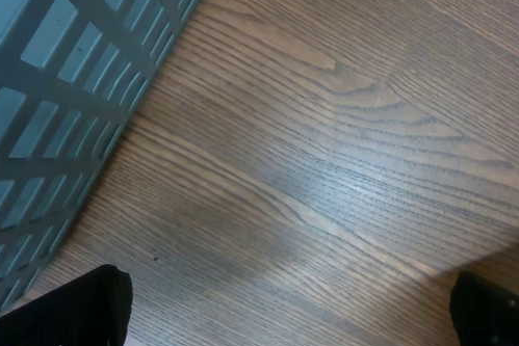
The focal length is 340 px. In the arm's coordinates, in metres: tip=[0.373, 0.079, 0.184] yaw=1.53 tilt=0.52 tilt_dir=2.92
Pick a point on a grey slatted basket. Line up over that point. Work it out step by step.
Grey slatted basket: pixel (63, 40)
Going straight down, the gripper lands at: (263, 217)
Offset right in the picture ≈ -0.083 m
Offset up in the picture ≈ 0.083 m
Picture right, in the arm's axes = (cos(yaw), sin(yaw)) = (cos(1.53), sin(1.53)) = (0.041, 0.999)
Picture up, in the arm's axes = (-sin(yaw), cos(yaw)) = (-0.999, 0.041)
Move = offset right · picture right + offset up · picture up = -0.083 · (0.041, 0.999) + 0.083 · (-0.999, 0.041) = (-0.086, -0.080) m
Goal = tip + move = (0.373, 0.079) + (-0.086, -0.080) = (0.287, -0.001) m
Length of the move = √((-0.086)² + (-0.080)²) = 0.117 m
Lined up already (within 0.02 m)? 0.117 ≥ 0.02, so no
